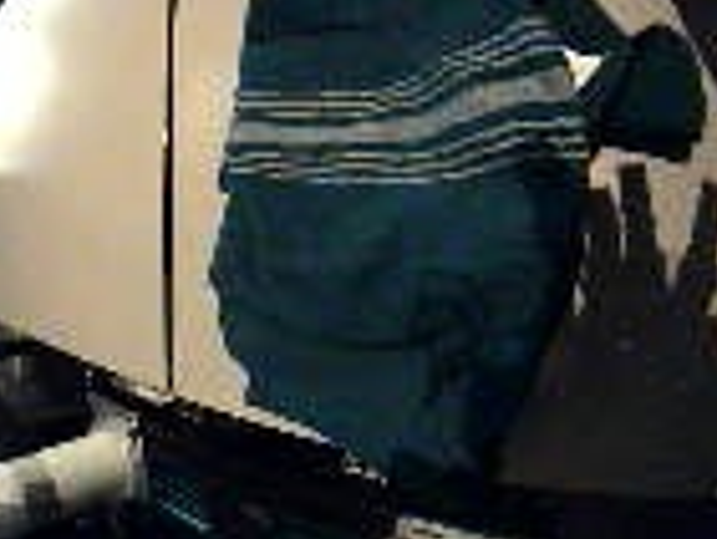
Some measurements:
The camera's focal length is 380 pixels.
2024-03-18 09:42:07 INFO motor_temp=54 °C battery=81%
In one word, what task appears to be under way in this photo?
Folding
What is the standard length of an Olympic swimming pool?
50 metres
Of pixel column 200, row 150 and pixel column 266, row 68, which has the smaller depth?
Going with pixel column 266, row 68.
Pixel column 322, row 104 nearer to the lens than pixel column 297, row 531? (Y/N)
Y
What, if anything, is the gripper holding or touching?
The image is too blurry and dark to tell whether the gripper is holding or touching anything.
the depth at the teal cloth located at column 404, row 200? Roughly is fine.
Roughly 9 inches.
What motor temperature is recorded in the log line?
54 °C
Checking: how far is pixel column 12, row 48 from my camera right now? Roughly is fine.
I'd estimate 21 inches.
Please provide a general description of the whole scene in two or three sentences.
A dark teal piece of fabric, apparently a garment, with pale stripes and a grey band lies against a pale surface. A white cylindrical object is partly visible at the lower left among dark, indistinct items. The image is blurry, with a bright glare at the upper left and dark shadows on the right.
